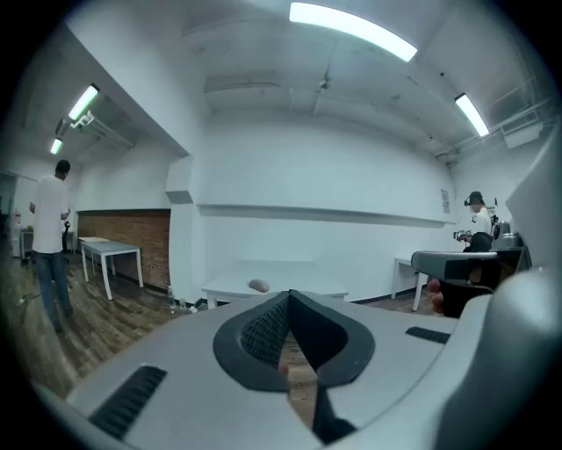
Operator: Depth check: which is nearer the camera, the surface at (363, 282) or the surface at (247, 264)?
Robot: The surface at (247, 264)
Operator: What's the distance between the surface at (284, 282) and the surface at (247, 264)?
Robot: About 0.7 m
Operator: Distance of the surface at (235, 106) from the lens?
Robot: About 1.7 m
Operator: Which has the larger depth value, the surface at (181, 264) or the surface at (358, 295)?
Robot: The surface at (358, 295)
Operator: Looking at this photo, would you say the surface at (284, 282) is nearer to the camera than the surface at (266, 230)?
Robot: Yes
